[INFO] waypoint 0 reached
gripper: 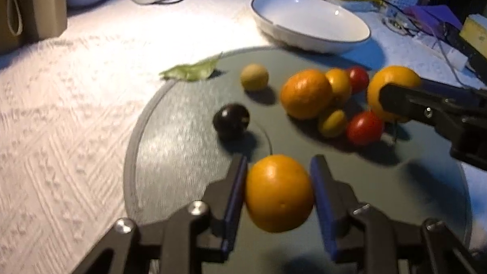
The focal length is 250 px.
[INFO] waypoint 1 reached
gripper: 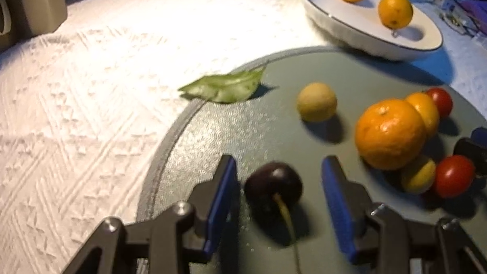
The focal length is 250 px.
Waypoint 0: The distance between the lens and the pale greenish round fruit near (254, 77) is 216 mm.
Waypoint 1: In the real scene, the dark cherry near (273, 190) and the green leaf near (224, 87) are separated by 86 mm, point to point.
